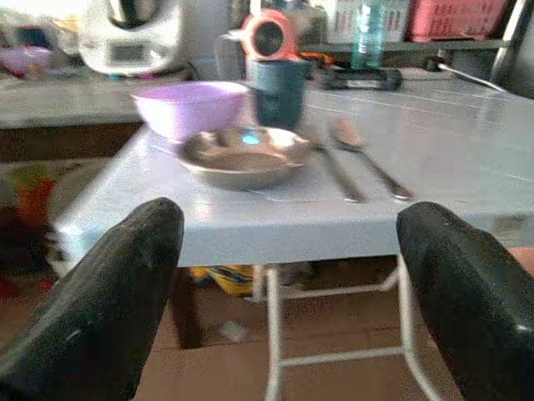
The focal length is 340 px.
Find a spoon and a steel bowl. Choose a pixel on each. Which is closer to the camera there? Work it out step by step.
Spoon: pixel (345, 133), depth ≈ 43.5 cm
Steel bowl: pixel (242, 158), depth ≈ 38.3 cm
Compare the depths: 38.3 < 43.5
Closer: steel bowl
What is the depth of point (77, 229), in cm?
26.9
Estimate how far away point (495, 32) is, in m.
0.941
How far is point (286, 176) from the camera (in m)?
0.326
